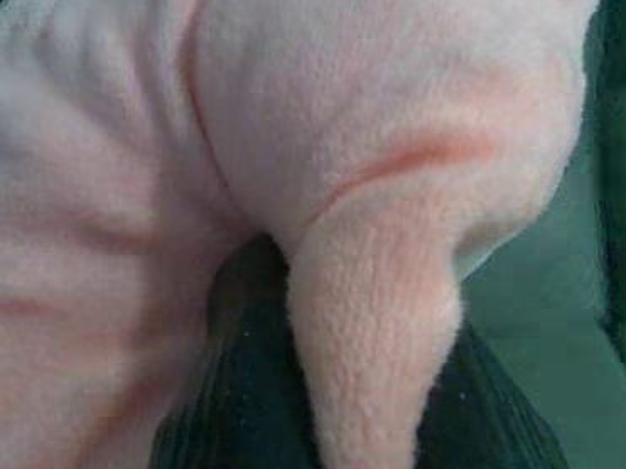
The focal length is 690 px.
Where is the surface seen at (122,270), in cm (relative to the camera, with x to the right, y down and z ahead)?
(-2.9, 0.6, 10.3)

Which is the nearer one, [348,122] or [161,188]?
[348,122]

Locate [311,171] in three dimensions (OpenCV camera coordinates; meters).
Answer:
(0.000, -0.007, 0.077)

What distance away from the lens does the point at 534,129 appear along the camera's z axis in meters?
0.08

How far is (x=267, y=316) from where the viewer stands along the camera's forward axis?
0.07 meters

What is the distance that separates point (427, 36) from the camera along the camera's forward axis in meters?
0.08

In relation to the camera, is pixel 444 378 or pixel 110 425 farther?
pixel 110 425

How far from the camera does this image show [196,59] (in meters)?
0.10

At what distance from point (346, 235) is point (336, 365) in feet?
0.04

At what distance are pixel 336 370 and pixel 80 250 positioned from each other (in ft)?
0.19

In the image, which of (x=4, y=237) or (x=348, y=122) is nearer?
(x=348, y=122)

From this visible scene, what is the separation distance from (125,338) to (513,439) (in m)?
0.06

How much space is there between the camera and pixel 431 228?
0.06 metres

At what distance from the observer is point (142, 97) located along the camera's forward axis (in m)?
0.10

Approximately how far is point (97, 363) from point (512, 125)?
0.214 ft

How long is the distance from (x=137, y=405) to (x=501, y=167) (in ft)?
0.19

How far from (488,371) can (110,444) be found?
0.175 feet

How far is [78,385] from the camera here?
0.10 metres

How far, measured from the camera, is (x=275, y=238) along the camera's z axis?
0.09 metres

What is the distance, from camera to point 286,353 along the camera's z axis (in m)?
0.06

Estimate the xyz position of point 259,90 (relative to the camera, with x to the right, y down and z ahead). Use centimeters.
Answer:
(-0.7, -1.9, 8.9)
